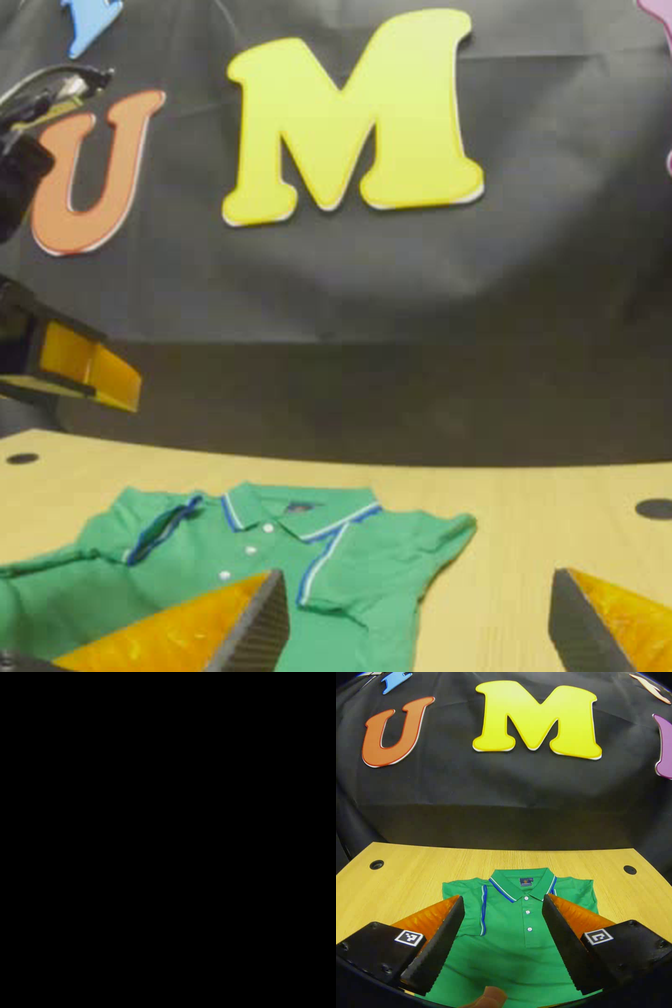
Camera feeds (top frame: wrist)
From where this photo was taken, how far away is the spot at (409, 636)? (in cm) 30.2
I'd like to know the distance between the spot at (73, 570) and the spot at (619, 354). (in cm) 61.4
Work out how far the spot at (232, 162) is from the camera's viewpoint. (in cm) 69.9
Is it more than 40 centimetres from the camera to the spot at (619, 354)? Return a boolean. True
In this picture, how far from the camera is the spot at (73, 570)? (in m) 0.403
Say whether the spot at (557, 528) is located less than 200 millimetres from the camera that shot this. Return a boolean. False
